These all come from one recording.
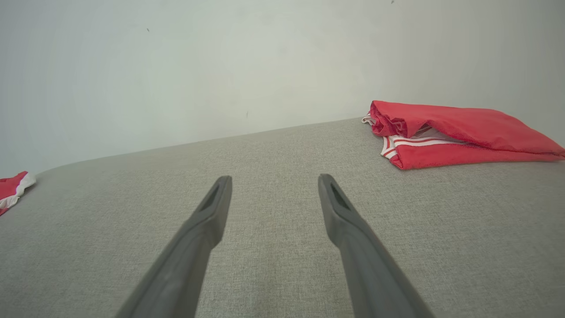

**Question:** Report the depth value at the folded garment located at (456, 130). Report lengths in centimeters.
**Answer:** 26cm

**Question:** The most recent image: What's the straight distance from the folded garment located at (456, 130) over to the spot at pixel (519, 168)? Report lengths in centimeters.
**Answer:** 8cm

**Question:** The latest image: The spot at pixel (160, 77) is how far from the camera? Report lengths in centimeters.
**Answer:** 56cm

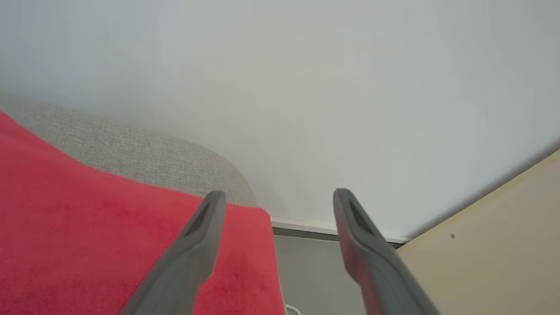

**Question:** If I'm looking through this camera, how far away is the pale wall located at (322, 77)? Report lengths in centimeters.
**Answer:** 37cm

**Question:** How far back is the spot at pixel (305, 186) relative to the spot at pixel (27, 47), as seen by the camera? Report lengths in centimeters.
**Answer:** 21cm

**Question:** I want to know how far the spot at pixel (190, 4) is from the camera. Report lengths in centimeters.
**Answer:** 30cm

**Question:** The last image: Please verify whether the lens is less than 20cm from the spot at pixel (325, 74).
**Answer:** nope

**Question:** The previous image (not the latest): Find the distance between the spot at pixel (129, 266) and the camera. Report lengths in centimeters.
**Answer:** 21cm

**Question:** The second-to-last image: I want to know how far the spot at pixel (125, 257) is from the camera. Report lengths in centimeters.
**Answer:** 22cm

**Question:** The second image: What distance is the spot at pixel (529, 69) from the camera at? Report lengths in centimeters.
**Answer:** 43cm

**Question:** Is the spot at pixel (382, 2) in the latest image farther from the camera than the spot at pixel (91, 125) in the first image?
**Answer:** nope

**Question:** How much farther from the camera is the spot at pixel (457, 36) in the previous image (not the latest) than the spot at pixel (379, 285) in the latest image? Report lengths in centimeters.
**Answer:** 42cm

